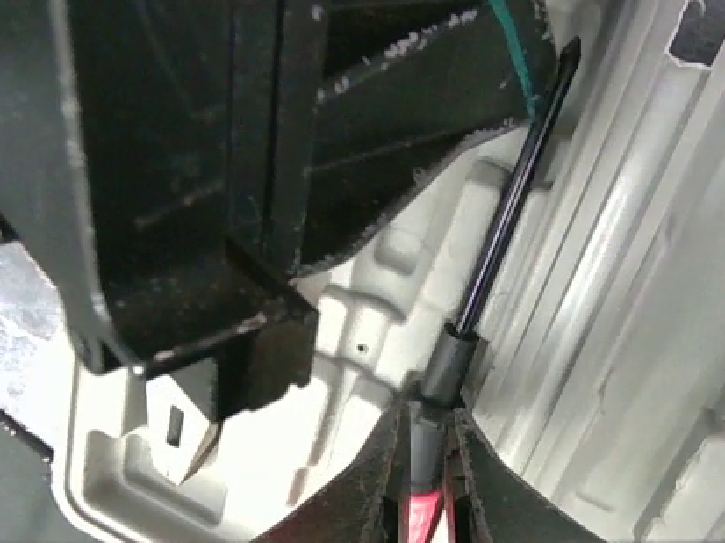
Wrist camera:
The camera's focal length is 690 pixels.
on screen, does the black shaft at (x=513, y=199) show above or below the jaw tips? above
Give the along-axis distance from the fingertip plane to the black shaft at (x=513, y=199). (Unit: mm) 31
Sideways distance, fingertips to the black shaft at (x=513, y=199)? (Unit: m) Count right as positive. 0.019
